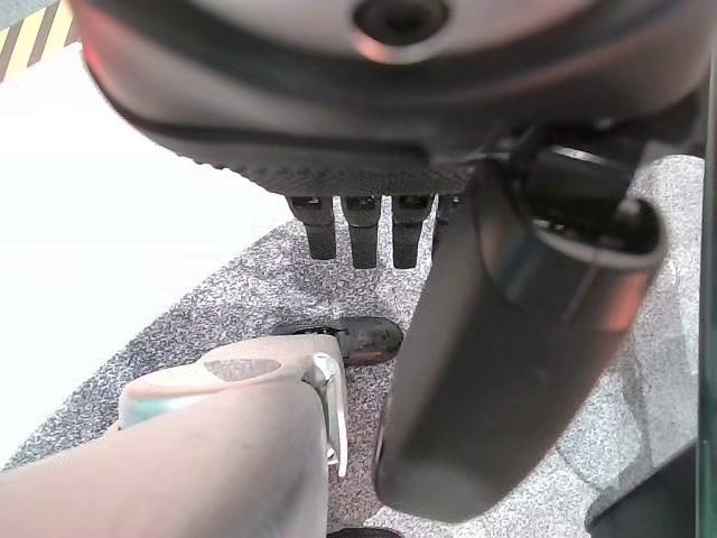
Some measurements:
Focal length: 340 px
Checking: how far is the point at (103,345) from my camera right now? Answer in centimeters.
Looks like 45.6cm.

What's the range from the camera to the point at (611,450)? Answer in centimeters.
Close to 54.1cm.

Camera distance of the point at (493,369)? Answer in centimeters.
That's 6.4cm.

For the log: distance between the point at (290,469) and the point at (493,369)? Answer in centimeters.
That's roughly 10.4cm.

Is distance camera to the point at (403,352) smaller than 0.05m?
No

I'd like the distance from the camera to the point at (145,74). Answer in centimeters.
Close to 4.8cm.

